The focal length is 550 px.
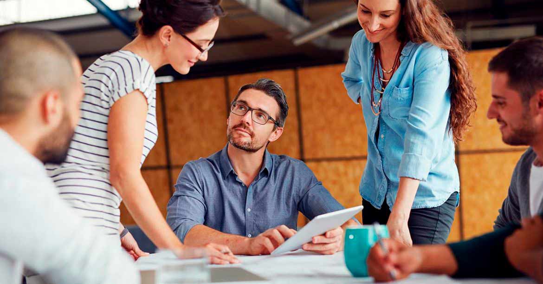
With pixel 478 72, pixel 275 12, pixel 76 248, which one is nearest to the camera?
pixel 76 248

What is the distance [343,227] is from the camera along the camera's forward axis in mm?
2164

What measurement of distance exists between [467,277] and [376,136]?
1.05m

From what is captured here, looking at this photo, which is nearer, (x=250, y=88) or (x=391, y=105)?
(x=391, y=105)

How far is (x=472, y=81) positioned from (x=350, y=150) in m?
4.07

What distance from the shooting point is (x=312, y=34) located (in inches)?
297

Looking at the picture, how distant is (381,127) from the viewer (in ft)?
6.96

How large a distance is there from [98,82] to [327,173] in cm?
482

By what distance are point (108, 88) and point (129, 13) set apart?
7.64m

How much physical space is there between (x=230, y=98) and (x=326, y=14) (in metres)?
4.06

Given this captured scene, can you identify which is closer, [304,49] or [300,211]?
[300,211]

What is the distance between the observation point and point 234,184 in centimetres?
229

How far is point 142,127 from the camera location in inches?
56.8

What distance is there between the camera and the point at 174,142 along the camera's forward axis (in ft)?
22.2

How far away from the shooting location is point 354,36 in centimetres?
235

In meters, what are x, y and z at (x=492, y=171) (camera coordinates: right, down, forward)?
(2.27, 0.30, 5.69)

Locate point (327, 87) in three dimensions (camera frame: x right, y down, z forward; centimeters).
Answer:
(62, -60, 610)

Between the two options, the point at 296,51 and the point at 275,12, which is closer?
the point at 275,12

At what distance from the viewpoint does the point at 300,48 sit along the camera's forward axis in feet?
34.1

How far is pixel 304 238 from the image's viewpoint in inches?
62.5

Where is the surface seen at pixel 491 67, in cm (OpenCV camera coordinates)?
(57, -19, 143)

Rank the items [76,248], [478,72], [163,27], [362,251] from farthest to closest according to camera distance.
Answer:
[478,72]
[163,27]
[362,251]
[76,248]

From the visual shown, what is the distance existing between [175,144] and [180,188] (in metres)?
4.62
